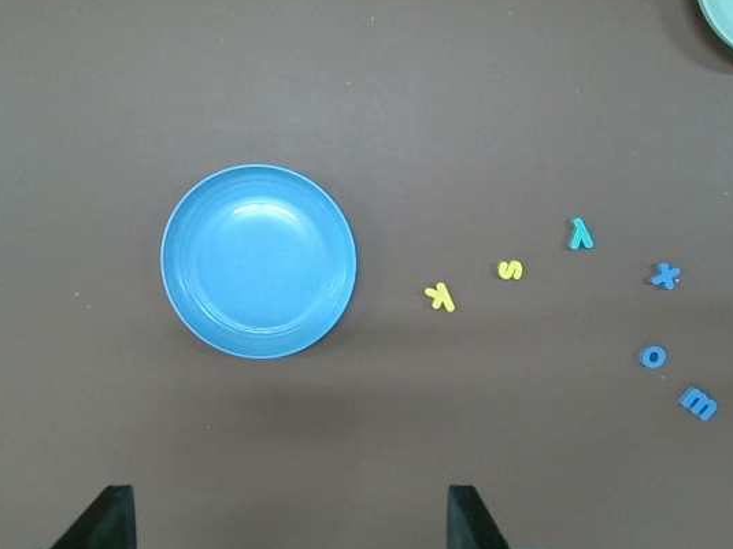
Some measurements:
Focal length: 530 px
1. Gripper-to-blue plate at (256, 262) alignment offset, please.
left: 62mm, up: 63mm
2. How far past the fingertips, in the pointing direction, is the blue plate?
396mm
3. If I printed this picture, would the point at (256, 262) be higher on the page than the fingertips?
yes
